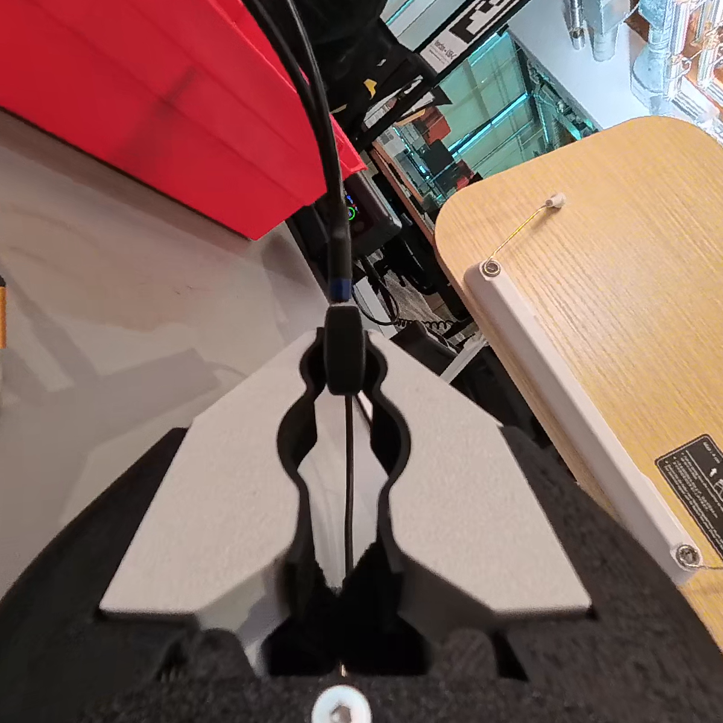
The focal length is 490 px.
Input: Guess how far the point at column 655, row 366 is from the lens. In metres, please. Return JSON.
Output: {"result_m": 0.311}
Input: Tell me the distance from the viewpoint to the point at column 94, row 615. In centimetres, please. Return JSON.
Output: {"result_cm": 6.0}
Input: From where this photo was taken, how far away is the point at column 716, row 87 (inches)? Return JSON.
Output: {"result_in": 169.1}
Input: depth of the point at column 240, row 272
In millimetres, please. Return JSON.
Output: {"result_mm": 338}
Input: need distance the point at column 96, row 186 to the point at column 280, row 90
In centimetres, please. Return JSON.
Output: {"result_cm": 11.1}
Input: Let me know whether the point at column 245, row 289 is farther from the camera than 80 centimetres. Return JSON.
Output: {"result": false}
